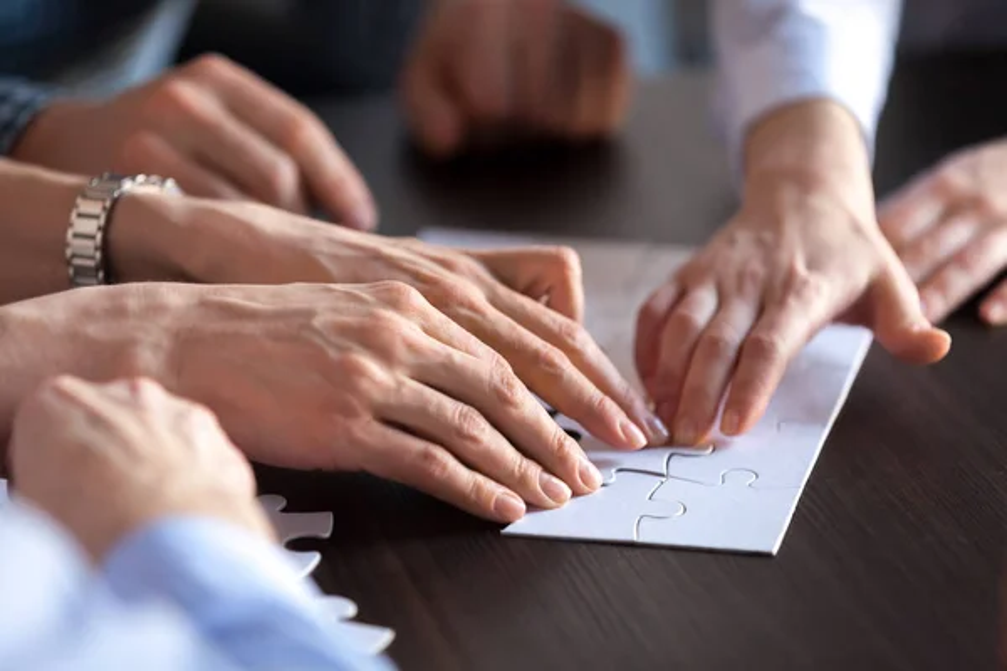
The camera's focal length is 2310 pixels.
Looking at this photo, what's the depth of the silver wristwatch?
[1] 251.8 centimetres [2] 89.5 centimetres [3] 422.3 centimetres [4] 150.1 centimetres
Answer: [2]
